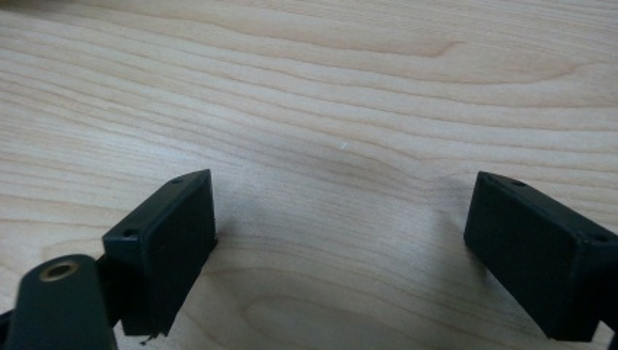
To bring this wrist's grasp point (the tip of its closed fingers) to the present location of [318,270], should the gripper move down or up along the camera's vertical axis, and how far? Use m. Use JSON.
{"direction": "down", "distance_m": 0.023}

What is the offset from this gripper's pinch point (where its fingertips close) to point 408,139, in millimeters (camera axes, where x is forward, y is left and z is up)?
(6, -29, 20)

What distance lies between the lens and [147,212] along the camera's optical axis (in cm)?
6.6

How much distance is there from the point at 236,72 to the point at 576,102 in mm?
139

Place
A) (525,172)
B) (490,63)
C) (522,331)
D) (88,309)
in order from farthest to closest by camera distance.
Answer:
1. (490,63)
2. (525,172)
3. (522,331)
4. (88,309)

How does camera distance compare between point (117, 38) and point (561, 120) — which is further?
point (117, 38)

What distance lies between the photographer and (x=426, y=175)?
0.112 meters

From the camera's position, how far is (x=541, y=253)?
65 millimetres

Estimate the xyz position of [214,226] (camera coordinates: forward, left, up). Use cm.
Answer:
(10.1, 3.0, -1.7)

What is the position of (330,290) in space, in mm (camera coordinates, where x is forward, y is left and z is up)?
(94, -6, -35)

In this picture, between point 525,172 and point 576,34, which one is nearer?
point 525,172

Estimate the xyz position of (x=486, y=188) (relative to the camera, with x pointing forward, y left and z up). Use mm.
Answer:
(81, -46, -4)

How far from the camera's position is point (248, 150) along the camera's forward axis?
117 millimetres

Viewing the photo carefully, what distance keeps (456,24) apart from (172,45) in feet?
0.433

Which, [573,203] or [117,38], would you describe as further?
[117,38]

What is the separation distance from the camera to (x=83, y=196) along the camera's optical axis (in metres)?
0.109

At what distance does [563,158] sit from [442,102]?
0.154ft

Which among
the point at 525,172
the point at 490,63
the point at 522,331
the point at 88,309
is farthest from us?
the point at 490,63

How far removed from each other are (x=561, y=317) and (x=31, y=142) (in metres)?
0.170

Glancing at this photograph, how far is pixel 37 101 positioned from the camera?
12.8 centimetres

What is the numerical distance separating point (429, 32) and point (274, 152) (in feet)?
0.307

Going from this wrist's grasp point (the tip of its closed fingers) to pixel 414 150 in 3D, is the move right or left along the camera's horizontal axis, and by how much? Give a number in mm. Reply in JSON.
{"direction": "right", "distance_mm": 30}

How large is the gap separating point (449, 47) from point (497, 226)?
0.096m

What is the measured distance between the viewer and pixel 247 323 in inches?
3.56

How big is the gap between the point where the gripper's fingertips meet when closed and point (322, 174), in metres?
0.008

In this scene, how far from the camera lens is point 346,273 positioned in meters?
0.097

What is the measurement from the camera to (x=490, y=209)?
0.262 ft
